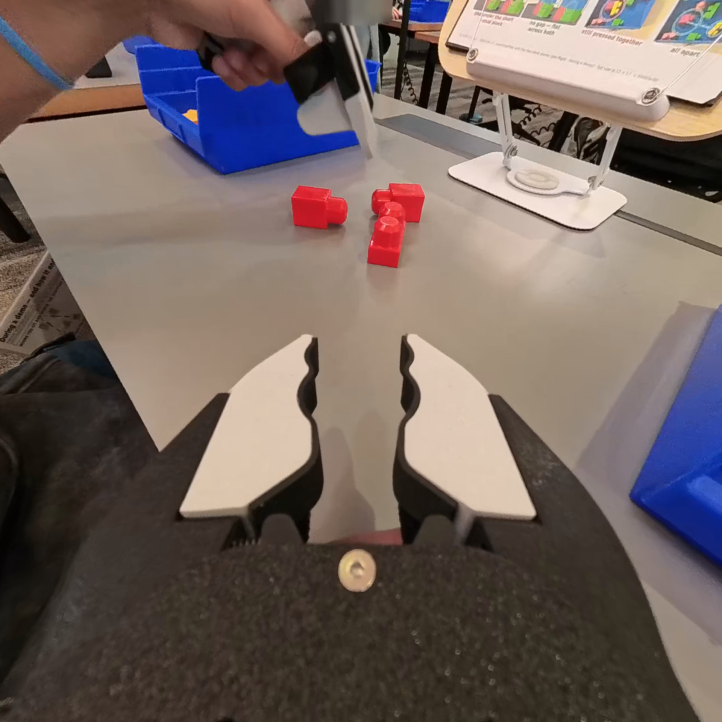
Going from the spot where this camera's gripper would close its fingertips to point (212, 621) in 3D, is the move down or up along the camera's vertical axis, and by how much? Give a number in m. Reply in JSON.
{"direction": "down", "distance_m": 0.047}

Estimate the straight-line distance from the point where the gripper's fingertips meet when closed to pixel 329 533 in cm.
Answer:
10.3

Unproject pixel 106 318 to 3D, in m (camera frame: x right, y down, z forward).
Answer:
(-0.203, -0.034, 0.242)

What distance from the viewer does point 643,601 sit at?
49 mm

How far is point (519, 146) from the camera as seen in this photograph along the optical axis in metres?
0.573

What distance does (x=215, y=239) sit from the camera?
32.2cm

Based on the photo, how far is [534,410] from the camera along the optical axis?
21.3 cm

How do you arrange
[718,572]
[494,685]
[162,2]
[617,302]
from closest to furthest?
1. [494,685]
2. [718,572]
3. [162,2]
4. [617,302]

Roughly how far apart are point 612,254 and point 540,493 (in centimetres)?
41.0

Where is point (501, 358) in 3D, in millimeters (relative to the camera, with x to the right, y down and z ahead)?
(112, -2, 242)

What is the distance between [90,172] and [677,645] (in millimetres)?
681

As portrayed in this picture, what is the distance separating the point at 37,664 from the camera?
159mm

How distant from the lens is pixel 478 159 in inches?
19.96

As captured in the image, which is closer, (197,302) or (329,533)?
(329,533)

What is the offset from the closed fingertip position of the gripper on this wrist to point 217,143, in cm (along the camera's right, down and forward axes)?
(-18.2, -26.7, 24.3)

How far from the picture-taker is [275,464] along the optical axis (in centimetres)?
7.1

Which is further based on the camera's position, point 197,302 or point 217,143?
point 217,143

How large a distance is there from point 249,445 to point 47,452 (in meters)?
0.301

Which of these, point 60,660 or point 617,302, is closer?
point 60,660

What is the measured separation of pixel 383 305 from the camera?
0.897 ft

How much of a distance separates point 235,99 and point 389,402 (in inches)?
16.27

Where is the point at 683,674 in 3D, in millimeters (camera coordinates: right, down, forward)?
(141, 137, 133)

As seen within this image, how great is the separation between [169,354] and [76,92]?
2.150 feet

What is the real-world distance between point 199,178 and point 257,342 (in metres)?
0.319

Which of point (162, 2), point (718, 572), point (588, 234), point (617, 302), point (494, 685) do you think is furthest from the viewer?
point (588, 234)

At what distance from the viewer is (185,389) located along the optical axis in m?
0.207

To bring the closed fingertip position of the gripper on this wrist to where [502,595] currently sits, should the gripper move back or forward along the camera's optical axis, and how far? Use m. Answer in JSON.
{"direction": "back", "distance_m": 0.097}
